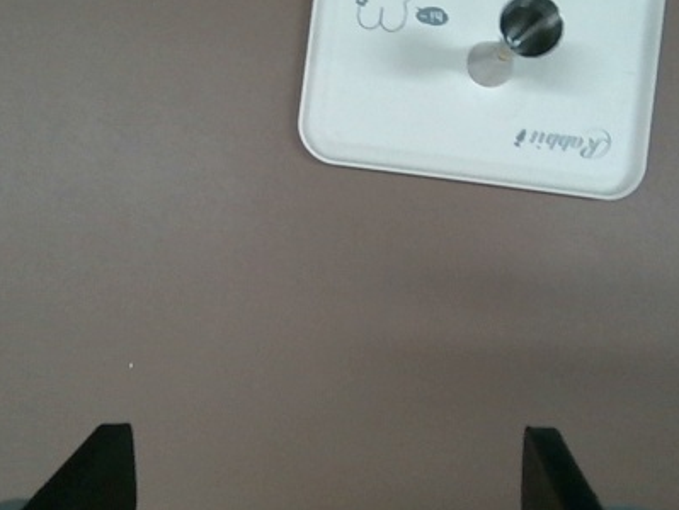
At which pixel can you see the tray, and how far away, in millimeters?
[382,109], 566 millimeters

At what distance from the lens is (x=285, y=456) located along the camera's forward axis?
1.914 ft

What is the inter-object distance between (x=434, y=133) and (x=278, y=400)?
0.268 metres

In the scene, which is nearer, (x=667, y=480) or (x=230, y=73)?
(x=230, y=73)

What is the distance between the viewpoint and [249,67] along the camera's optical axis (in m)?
0.562

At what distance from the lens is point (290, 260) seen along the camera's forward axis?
0.573 meters

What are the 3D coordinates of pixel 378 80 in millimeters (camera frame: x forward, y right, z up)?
(565, 34, 152)

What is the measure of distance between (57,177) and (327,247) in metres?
0.235

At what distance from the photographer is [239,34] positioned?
1.836ft

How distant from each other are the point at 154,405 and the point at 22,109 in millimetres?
273

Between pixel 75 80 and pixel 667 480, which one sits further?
pixel 667 480

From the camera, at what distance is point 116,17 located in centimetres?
55.5

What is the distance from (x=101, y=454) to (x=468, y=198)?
47.4 cm

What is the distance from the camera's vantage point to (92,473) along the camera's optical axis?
0.443 feet

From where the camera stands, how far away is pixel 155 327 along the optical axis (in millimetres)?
573

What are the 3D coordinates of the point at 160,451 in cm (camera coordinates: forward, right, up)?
(57.9, -15.2, -16.7)

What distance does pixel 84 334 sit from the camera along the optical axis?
0.571m
